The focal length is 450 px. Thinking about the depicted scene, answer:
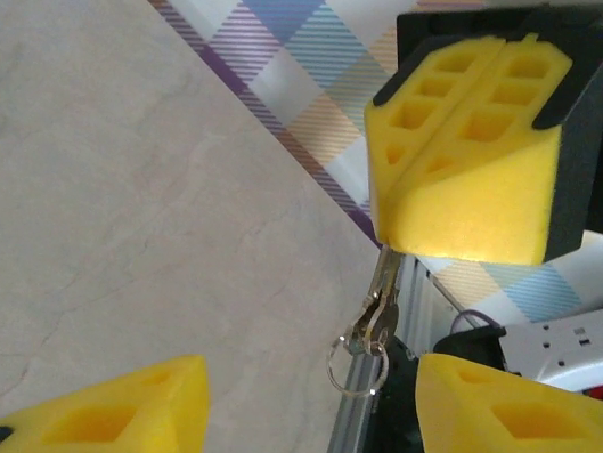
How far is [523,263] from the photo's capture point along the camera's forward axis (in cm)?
10.3

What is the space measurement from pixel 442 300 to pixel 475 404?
0.707 m

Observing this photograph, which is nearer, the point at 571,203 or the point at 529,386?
the point at 529,386

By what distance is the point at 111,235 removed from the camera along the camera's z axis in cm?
37.2

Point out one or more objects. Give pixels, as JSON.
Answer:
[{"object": "thin key ring", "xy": [350, 373]}]

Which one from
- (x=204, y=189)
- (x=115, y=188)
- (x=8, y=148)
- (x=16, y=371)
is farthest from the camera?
(x=204, y=189)

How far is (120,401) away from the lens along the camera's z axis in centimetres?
7.3

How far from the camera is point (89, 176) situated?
0.388 meters

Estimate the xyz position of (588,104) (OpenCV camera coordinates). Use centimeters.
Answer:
(6.5, -2.7, 9.8)

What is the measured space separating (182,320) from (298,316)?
139 millimetres

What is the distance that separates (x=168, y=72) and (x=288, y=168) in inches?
7.85

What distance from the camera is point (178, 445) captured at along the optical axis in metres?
0.076

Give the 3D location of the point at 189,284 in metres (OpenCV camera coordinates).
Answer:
(-0.099, 0.051, 0.402)

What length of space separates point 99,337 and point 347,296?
31.2 centimetres

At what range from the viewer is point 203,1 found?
2.153 feet

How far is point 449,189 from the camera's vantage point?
0.093m

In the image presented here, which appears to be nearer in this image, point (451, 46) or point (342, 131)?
point (451, 46)

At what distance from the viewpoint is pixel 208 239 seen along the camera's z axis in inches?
17.59
